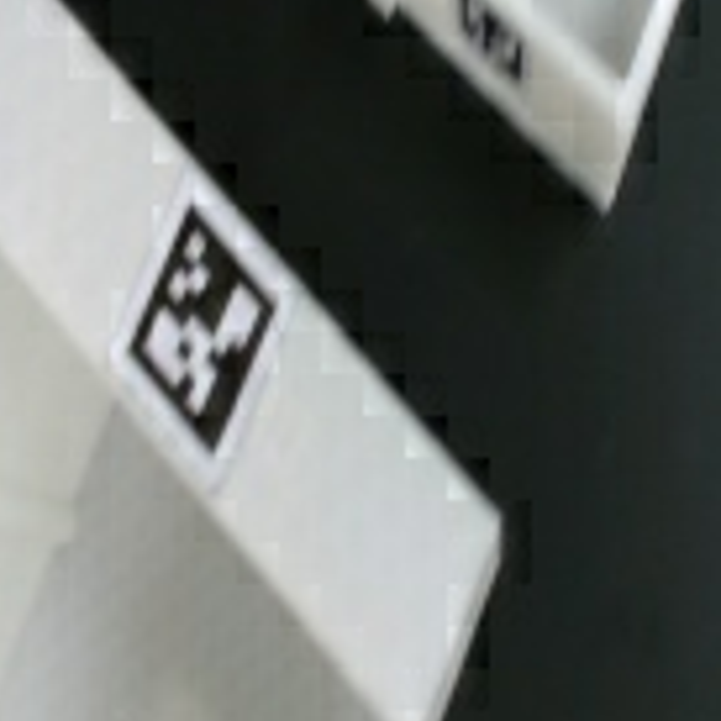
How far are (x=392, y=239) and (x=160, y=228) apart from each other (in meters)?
0.104

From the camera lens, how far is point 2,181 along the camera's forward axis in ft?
0.540

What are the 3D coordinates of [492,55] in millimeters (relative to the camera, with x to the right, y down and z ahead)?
(37, -48, 233)

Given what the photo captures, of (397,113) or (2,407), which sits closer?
(2,407)

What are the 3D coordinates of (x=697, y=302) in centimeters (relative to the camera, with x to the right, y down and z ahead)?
(9.9, -1.0, 23.5)

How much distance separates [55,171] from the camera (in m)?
0.163

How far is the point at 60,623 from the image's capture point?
25.3 centimetres

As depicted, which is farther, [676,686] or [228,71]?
[228,71]

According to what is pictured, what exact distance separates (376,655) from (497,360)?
4.34 inches

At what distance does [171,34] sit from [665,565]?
176 mm

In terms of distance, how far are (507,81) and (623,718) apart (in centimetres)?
10.7

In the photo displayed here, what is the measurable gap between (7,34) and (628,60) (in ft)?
0.541

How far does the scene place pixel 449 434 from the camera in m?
0.243

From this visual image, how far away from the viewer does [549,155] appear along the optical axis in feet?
0.811

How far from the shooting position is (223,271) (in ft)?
0.512

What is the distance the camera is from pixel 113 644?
9.85 inches

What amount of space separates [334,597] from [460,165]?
4.90 inches

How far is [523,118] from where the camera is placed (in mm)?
245

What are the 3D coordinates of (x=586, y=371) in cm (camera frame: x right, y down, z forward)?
(6.6, 0.2, 23.9)

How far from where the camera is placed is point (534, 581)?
234mm
